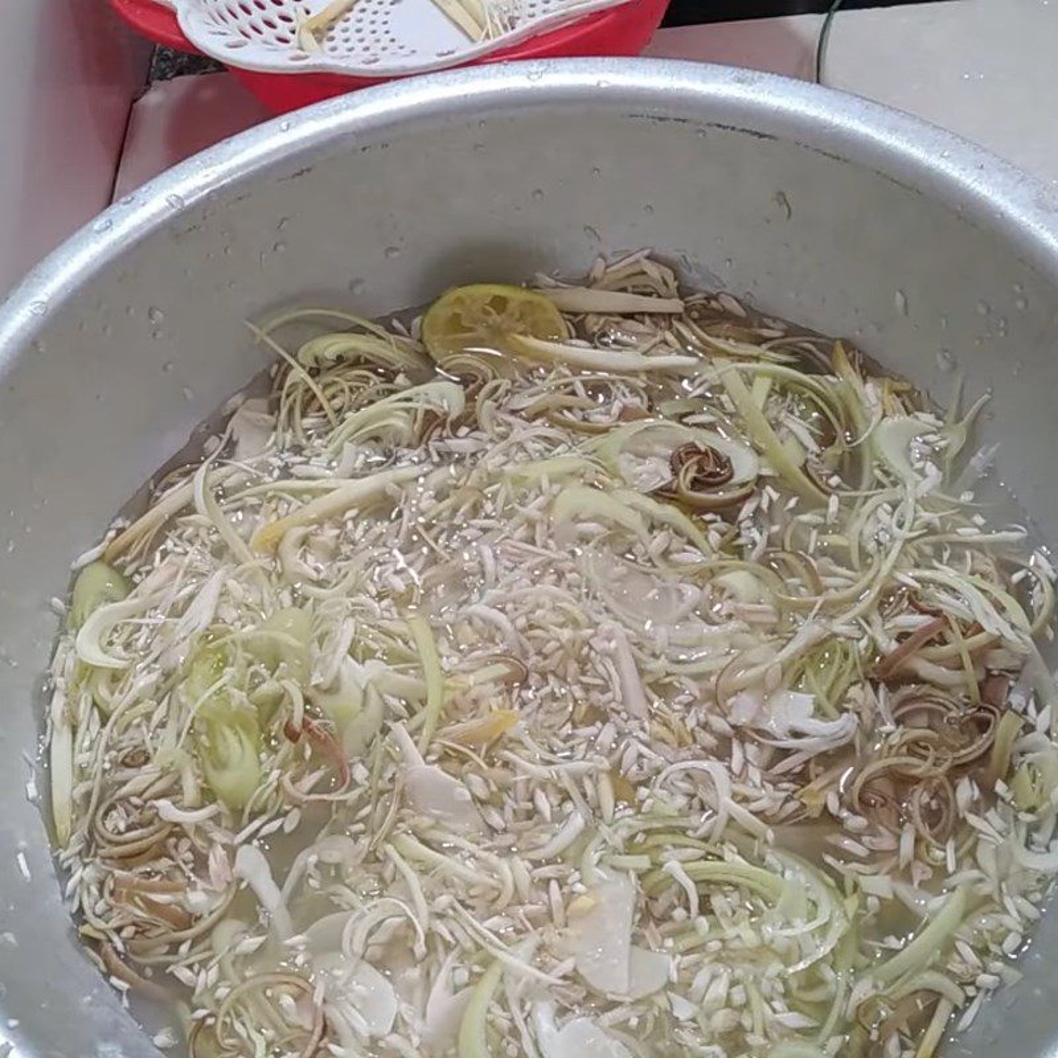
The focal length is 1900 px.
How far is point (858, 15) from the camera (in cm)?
76.2
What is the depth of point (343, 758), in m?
0.601
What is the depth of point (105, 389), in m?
0.625
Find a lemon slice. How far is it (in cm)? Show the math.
Pixel: (487, 319)
Opposite edges: (422, 325), (560, 312)
Apparent size = sqrt((560 - 422)^2 + (325 - 312)^2) = 139 px
Real size: about 4.9 cm
Distance from the camera = focal length * real size / apparent size = 1900 * 4.9 / 139 = 67.0 cm
